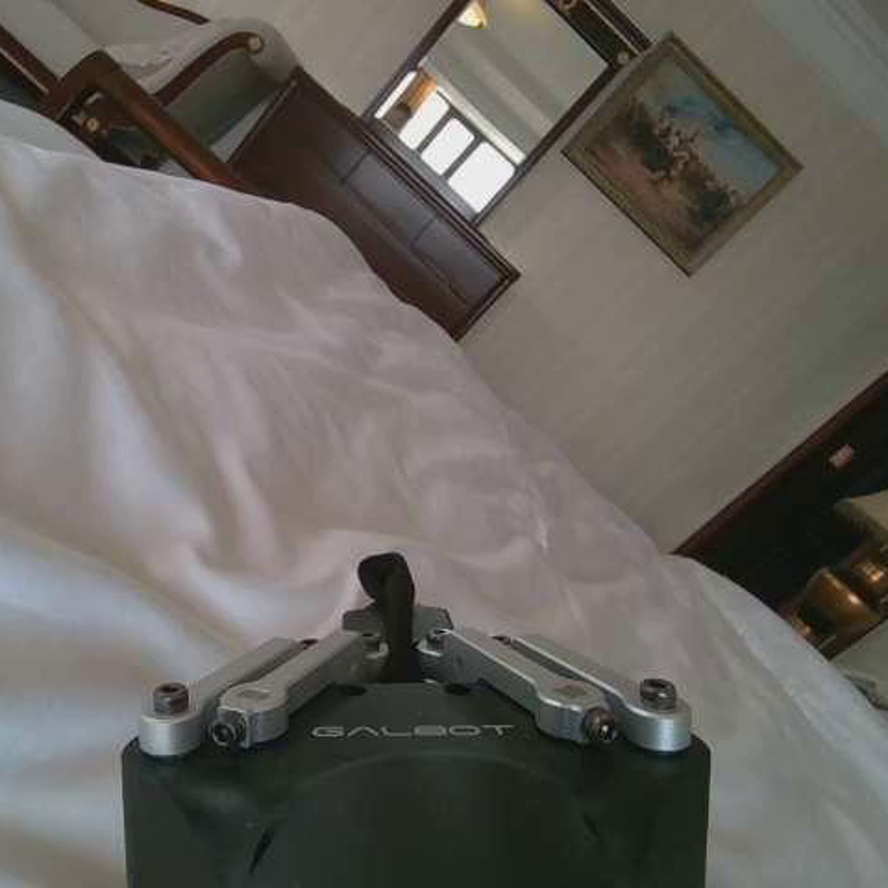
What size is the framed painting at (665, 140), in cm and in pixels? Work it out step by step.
Actual size: about 80.6 cm
Edge pixels: (615, 90), (746, 221)
Size in the image = sqrt((746 - 615)^2 + (221 - 90)^2) = 185 px
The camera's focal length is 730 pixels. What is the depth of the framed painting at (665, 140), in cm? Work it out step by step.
Distance = focal length * actual size / size in the image = 730 * 80.6 / 185 = 318.0 cm
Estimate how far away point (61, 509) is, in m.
0.207
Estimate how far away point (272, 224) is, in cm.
87.4
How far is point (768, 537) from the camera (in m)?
3.384
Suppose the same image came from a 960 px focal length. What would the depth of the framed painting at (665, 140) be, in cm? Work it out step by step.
Distance = focal length * actual size / size in the image = 960 * 80.6 / 185 = 418.2 cm
